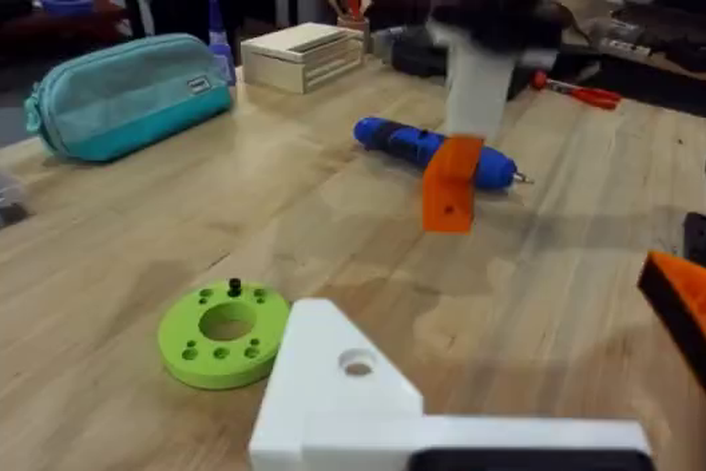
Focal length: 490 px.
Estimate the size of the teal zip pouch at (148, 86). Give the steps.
Real span ≈ 24.0 cm
Edges: (33, 132), (215, 60)
Span in the image = √((215 − 33)² + (132 − 60)²) = 196 px
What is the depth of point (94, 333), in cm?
34.7
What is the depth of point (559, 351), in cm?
38.4
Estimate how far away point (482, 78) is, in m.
0.281
